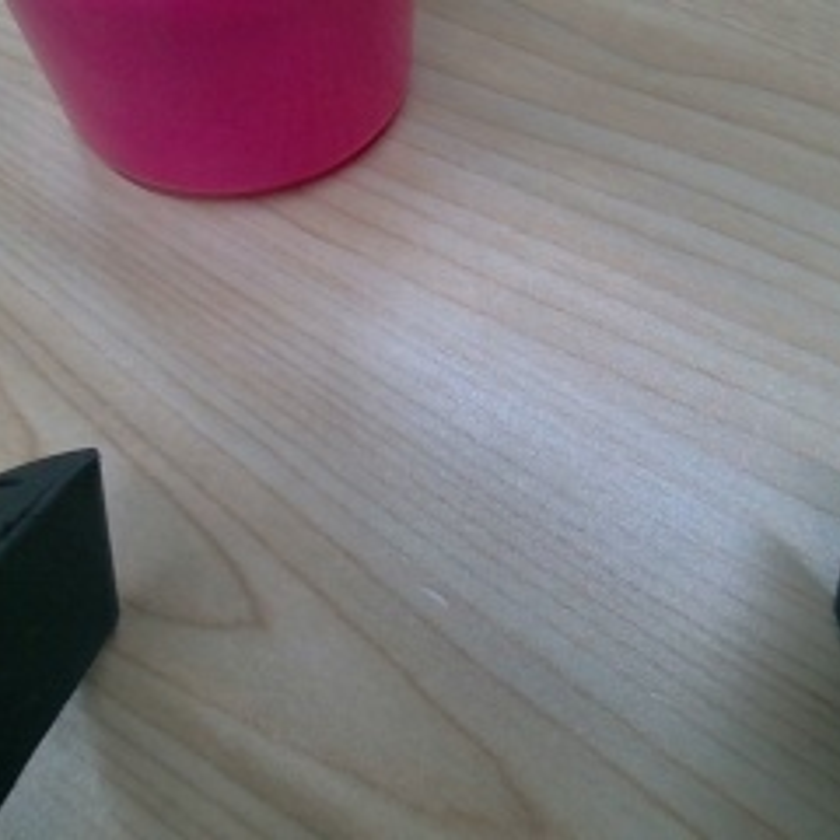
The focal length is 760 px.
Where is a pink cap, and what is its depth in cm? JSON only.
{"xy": [225, 96], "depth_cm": 10.8}
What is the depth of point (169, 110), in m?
0.109
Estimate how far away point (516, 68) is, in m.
0.142
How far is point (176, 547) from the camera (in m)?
0.102
